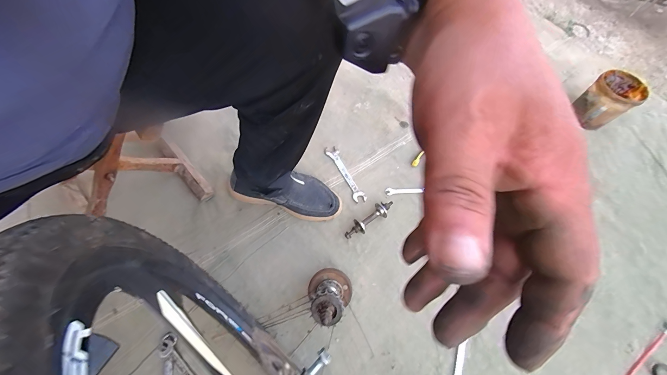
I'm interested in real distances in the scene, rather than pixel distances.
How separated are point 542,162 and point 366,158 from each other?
663mm

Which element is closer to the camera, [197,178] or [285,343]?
[285,343]

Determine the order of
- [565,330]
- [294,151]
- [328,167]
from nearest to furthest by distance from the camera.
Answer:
[565,330] → [294,151] → [328,167]

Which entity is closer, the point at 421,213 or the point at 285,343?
the point at 285,343

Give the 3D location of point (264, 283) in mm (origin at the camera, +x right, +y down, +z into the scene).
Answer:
(-149, 205, 602)

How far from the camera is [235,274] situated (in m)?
0.611

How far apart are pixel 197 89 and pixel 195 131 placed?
1.267ft

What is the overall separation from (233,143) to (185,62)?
391mm

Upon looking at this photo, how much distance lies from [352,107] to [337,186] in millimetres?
272

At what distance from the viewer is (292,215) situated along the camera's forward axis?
2.195 ft

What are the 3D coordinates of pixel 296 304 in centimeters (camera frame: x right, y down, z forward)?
(-7.6, 24.0, 57.7)

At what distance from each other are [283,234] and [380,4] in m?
0.571

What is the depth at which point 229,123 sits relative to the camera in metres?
0.791

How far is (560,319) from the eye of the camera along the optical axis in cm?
10.8

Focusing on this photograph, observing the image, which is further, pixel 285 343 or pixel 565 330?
pixel 285 343

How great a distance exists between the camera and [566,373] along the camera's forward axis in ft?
1.798

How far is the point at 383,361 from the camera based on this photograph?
1.808 feet

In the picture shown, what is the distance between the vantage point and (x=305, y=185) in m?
0.665

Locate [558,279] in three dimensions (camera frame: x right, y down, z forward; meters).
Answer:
(0.087, 0.036, 0.109)

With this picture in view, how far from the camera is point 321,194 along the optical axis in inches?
26.24

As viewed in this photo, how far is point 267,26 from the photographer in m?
0.346

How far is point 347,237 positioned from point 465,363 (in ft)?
1.108

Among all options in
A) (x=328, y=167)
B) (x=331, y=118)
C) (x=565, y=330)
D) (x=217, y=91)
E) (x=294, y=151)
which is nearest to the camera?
(x=565, y=330)
